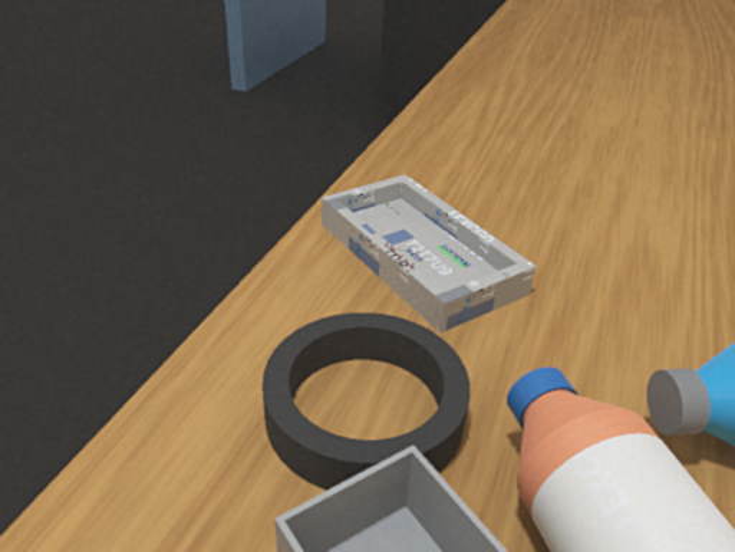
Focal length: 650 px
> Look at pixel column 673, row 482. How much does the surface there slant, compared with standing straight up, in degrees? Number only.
75
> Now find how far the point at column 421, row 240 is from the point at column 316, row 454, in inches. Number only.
8.0
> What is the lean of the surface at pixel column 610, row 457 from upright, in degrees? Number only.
74
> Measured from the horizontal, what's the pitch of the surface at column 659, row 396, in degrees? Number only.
90
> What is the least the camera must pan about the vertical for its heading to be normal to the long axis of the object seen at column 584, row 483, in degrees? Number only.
74
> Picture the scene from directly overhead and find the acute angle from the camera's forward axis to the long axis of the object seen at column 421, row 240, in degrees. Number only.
35
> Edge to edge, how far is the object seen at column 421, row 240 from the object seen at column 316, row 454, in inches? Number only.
1.0
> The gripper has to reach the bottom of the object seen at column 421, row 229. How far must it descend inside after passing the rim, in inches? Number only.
0.6
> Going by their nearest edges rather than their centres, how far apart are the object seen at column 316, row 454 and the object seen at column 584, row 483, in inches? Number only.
0.7
